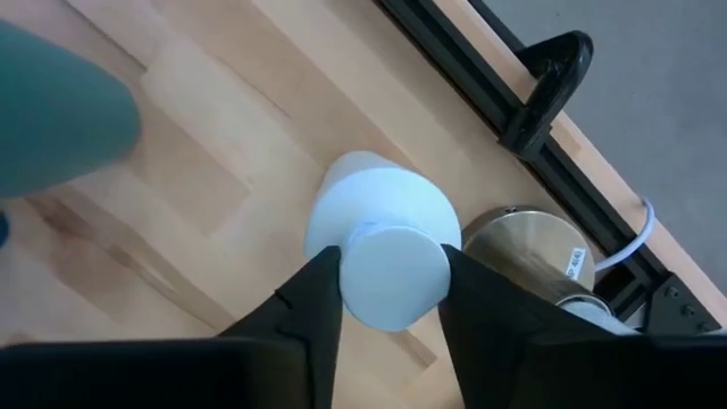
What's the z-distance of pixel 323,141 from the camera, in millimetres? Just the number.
240
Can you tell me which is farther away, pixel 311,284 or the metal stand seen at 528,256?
metal stand seen at 528,256
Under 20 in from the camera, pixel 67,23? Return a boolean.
true
